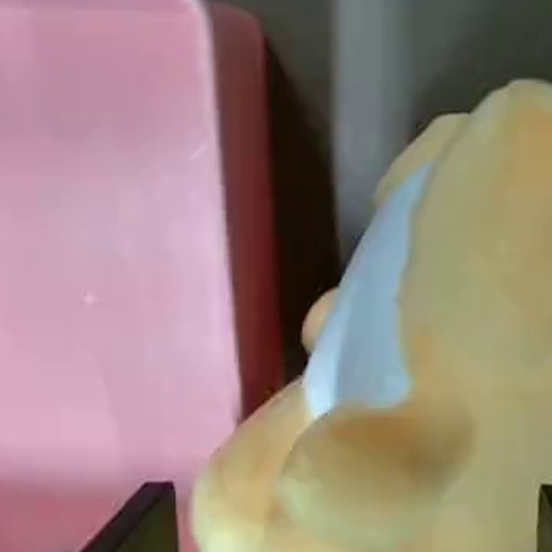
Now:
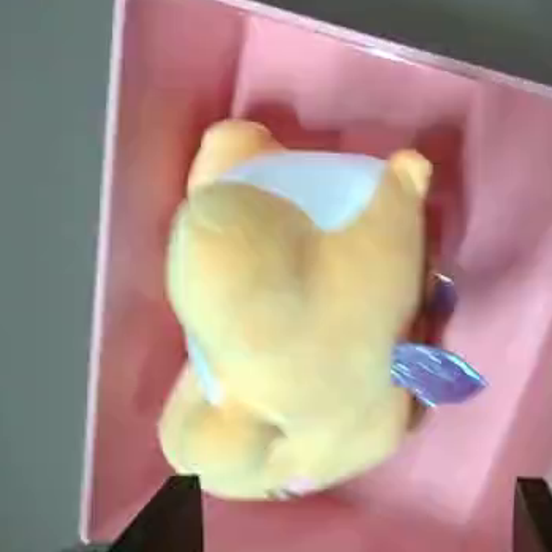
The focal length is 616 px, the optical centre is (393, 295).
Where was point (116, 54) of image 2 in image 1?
out of view
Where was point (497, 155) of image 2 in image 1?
[133, 90]
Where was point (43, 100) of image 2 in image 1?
out of view
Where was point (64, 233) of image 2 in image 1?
out of view
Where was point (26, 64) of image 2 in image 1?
out of view
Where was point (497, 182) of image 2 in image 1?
[147, 120]
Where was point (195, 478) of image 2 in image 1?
on the gripper
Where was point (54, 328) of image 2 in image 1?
out of view
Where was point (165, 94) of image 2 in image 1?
out of view
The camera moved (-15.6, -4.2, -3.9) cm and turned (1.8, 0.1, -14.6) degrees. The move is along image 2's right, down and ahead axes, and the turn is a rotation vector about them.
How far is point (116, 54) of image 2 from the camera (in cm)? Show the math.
Same point in image 1: out of view, so can't triangulate
Depth ≈ 25.1 cm
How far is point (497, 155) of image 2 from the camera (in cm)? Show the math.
Same point in image 1: (133, 90)
Lens distortion: small
Without the rotation = (133, 90) rotated by (-1.8, -0.1, 14.6) degrees = (192, 53)
Parallax in x = 192 - 497 = -305 px
Pixels from centre = 192 - 393 = -201 px
Depth = (focal length · move right - pixels from centre · move ahead) / parallax = (616 · (-15.6) - (-201) · (-3.9)) / (-305) = (-9609.6 - 783.9) / (-305) = -10393.5 / (-305) = 34.1 cm
